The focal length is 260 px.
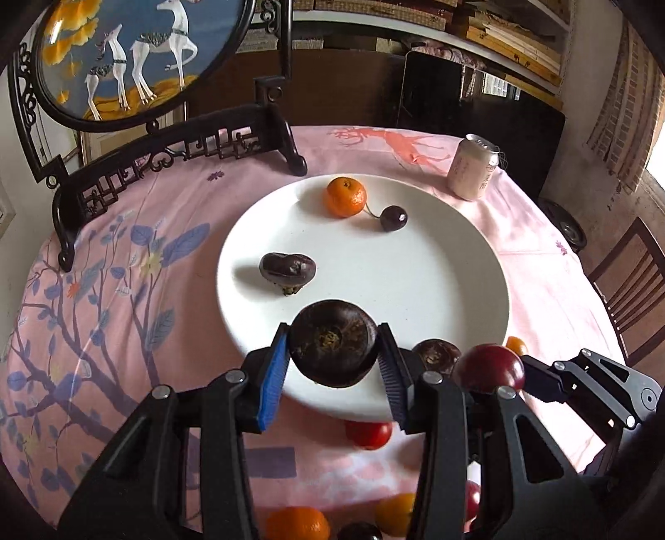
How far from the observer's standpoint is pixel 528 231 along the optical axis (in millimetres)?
299

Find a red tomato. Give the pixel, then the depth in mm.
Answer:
[369,434], 130 mm

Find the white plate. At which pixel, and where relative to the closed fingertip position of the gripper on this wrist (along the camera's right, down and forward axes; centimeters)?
(437, 286), offset (10.0, -1.3, 9.8)

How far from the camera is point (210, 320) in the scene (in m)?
0.188

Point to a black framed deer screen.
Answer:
[137, 54]

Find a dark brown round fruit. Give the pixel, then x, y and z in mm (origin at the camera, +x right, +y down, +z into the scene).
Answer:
[332, 342], at (0, 35, 109)

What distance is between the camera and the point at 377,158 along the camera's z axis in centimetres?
39.3

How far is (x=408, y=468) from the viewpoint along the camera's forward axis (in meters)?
0.131

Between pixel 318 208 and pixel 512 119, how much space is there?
1.829m

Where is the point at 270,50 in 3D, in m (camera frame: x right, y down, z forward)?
(-0.234, -0.807, 0.699)

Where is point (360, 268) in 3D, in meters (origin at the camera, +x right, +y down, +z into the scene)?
(0.026, 0.005, 0.237)

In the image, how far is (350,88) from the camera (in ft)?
2.738

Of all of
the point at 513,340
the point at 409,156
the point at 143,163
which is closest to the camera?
the point at 513,340

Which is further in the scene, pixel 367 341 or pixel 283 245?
pixel 283 245

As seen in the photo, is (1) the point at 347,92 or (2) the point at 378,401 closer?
(2) the point at 378,401

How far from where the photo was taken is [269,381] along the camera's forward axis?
8.1cm

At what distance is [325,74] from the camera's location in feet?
2.586

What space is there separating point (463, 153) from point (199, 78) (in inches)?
14.68

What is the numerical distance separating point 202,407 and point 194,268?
185mm

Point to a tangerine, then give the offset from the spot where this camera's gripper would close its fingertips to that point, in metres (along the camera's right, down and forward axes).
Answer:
[346,197], offset (0.014, -0.102, 0.125)

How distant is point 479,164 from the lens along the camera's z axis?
0.293 meters

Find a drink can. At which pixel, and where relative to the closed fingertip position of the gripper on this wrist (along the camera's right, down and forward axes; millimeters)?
(474,172), offset (201, -163, 174)

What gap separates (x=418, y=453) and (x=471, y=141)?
370mm
